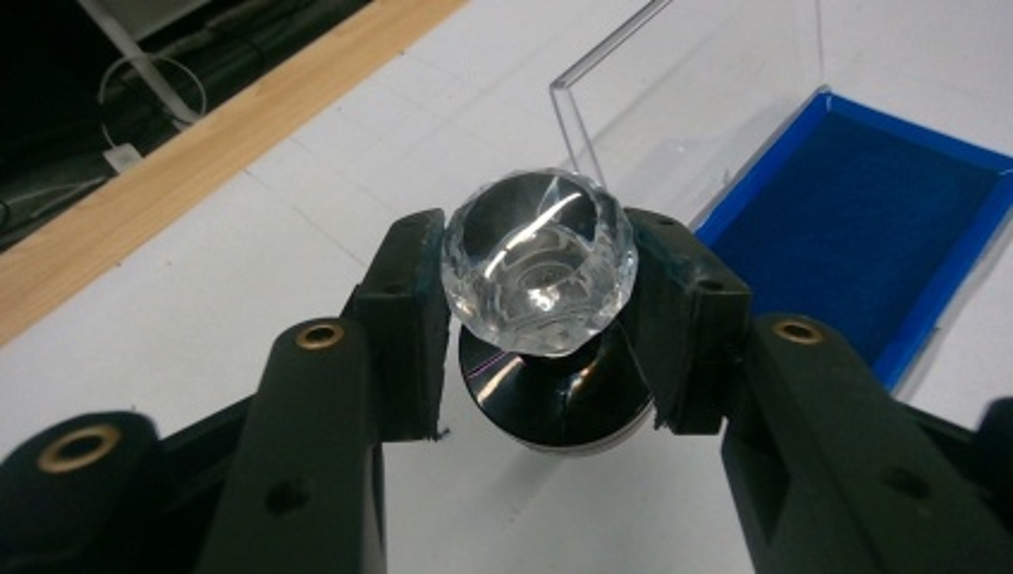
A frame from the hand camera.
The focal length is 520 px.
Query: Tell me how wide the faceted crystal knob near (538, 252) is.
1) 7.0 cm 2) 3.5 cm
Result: 2
